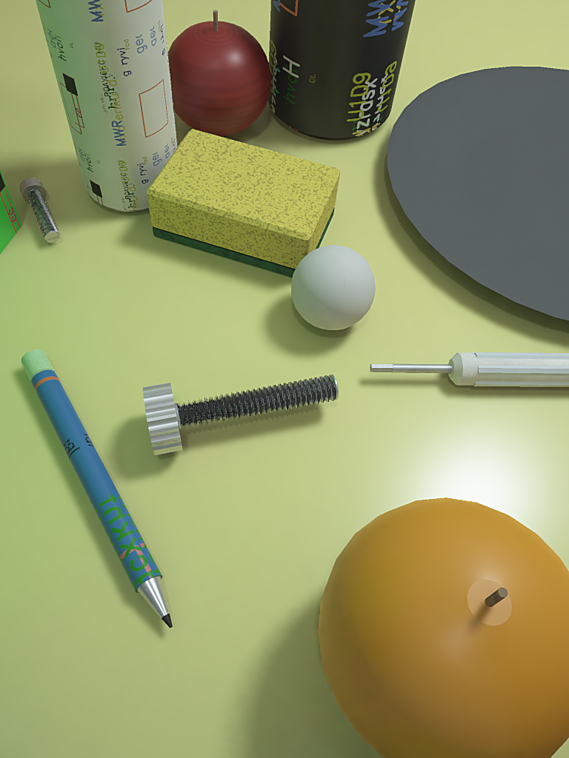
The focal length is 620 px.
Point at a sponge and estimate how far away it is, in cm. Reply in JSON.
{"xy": [243, 202], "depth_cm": 30.8}
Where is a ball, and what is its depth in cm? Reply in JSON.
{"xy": [333, 287], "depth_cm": 27.6}
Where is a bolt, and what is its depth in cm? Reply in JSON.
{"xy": [39, 207], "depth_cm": 32.8}
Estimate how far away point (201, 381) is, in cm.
28.7
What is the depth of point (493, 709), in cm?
15.7
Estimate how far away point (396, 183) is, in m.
0.348
